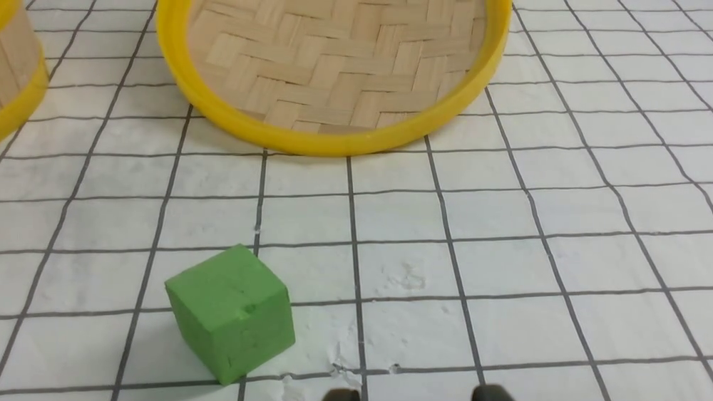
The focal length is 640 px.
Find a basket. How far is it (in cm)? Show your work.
Pixel: (323, 77)
Endpoints: (175, 77), (490, 77)
Apparent size = 490 - 175 = 315 px
True size ~ 18.7 cm
Depth = focal length * true size / apparent size = 640 * 18.7 / 315 = 38.0 cm
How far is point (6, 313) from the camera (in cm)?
28.2
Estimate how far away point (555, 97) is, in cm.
43.3
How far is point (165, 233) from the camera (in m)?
0.322
